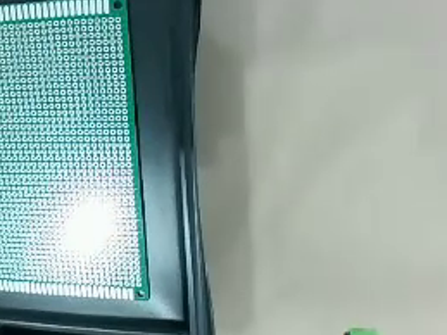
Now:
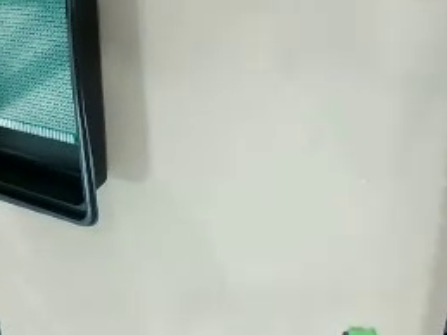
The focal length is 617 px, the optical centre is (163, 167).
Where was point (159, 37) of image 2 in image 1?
[278, 150]
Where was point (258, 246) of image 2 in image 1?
out of view
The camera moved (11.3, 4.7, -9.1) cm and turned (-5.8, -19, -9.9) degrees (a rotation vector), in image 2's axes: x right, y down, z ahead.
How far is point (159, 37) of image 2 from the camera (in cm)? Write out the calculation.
Match in image 1: (278, 150)
Lens distortion: small
With the camera's turn undone = (278, 150) rotated by (5.8, 19, 9.9) degrees = (521, 123)
Disparity in x = 521 - 159 = 362 px
Pixels from centre = 521 - 163 = 358 px
Depth = (focal length · move right - pixels from centre · move ahead) / disparity = (617 · 11.3 - 358 · (-9.1)) / 362 = (6972.1 - (-3257.8)) / 362 = 10229.9 / 362 = 28.3 cm
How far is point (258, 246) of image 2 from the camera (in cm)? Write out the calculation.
Match in image 1: out of view, so can't triangulate
Depth by eye ≈ 29.7 cm
